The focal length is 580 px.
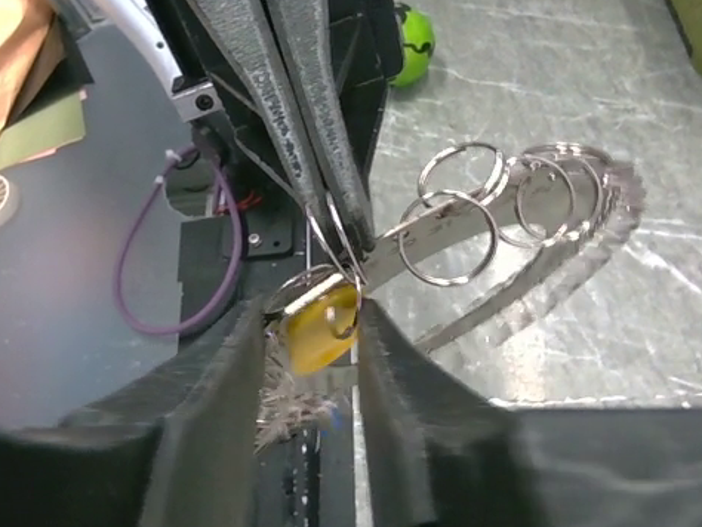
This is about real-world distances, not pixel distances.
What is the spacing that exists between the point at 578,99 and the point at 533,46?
8.2cm

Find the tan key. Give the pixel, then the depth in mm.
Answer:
(322, 313), 137 mm

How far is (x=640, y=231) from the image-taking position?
0.513 m

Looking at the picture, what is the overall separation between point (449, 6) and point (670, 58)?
237mm

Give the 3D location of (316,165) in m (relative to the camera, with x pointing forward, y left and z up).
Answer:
(0.131, 0.008, 0.022)

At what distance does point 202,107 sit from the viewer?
0.636 feet

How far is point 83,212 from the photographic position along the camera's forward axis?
23.81 inches

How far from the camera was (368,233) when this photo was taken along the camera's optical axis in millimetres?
132

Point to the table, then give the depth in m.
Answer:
[674,227], 0.510 m

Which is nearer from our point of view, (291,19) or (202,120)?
(291,19)

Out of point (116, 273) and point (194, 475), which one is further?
point (116, 273)

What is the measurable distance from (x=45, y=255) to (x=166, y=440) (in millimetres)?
604

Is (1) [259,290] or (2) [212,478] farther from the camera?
(1) [259,290]

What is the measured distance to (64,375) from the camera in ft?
1.742

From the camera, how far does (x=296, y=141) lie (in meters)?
0.130

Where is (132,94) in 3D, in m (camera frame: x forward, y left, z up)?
(0.665, 0.257, 0.199)

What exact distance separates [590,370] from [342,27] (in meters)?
0.393

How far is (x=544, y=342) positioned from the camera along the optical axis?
0.486m

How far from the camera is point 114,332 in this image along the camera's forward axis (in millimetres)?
542
